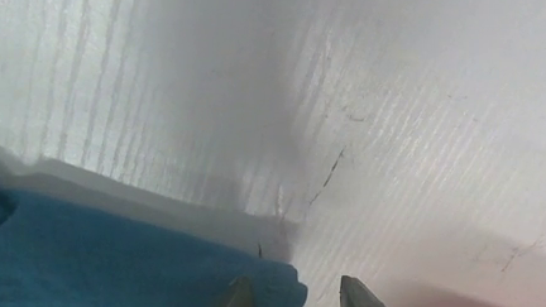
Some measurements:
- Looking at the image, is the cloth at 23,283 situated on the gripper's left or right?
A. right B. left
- B
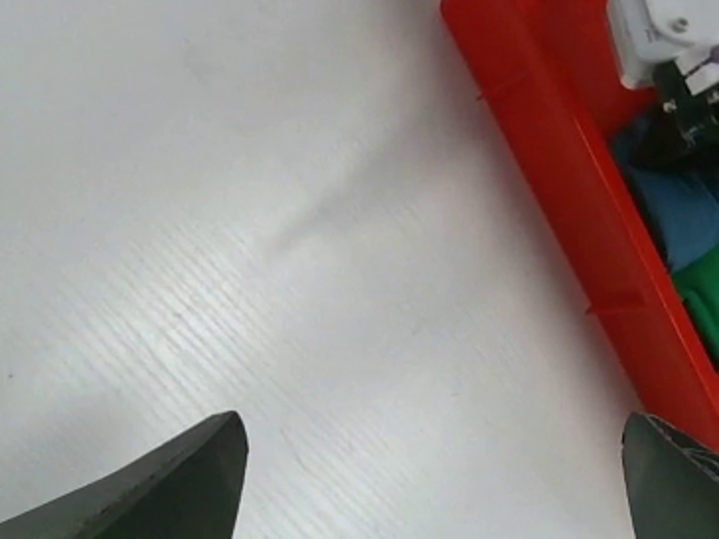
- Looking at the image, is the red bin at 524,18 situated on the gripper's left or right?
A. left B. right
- B
